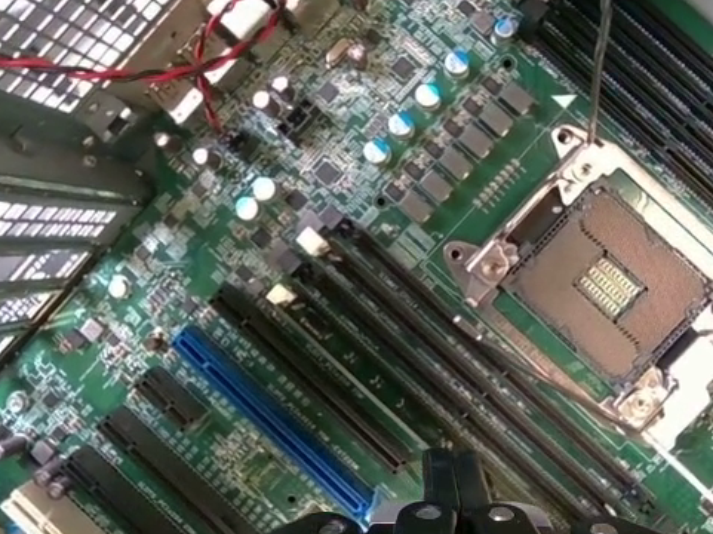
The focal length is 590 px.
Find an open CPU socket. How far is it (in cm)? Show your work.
Position in the image: (614, 275)
Endpoints: (564, 340), (688, 210)
Span in pixels = √((688 - 564)² + (340 - 210)²) = 180 px
Physical span ≈ 6.3 cm
Distance from the camera = focal length · physical span / span in pixels = 590 · 6.3 / 180 = 20.6 cm
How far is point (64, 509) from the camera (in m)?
0.209
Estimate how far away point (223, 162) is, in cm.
21.4
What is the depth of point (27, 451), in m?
0.217
